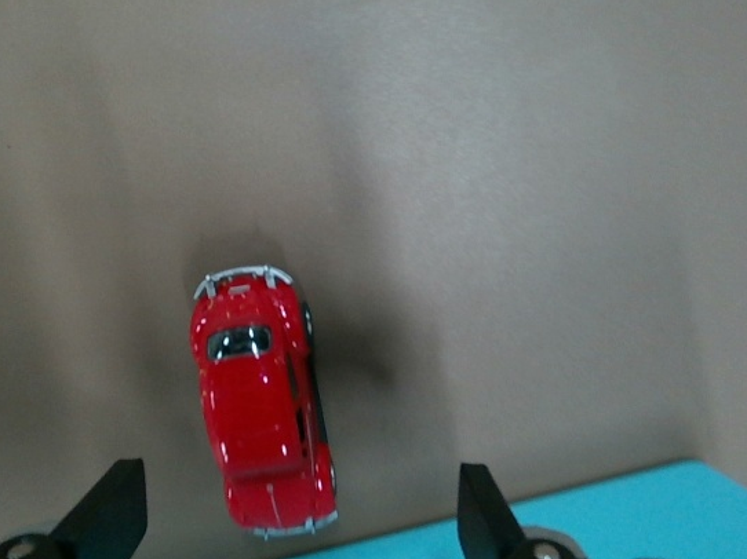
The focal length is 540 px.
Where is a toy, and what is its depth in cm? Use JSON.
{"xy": [251, 342], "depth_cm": 19.4}
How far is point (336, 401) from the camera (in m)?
0.231
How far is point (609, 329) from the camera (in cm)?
22.3
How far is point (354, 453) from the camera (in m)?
0.235
